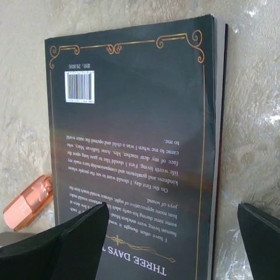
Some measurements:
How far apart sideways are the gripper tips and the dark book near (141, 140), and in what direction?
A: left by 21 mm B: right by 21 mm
A
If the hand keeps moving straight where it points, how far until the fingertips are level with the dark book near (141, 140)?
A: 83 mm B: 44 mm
B
